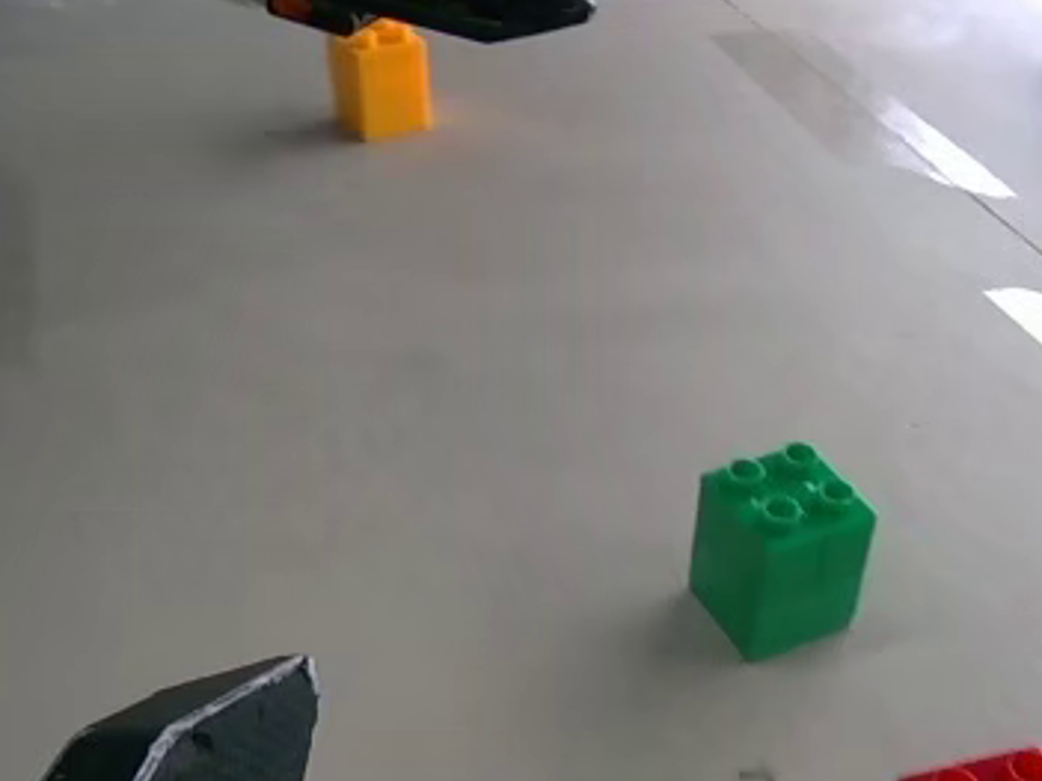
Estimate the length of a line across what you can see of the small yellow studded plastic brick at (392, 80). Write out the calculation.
Real size ≈ 3.9 cm
Opposite edges: (332, 84), (429, 78)
Size in the image = √((429 − 332)² + (84 − 78)²) = 97 px
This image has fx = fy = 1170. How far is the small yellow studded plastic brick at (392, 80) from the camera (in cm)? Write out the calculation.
Depth = focal length × real size / size in the image = 1170 × 3.9 / 97 = 47.0 cm
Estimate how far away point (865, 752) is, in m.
0.256
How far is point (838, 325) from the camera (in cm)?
38.2
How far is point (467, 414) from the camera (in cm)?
34.2
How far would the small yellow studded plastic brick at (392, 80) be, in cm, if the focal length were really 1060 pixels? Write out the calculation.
Depth = focal length × real size / size in the image = 1060 × 3.9 / 97 = 42.6 cm
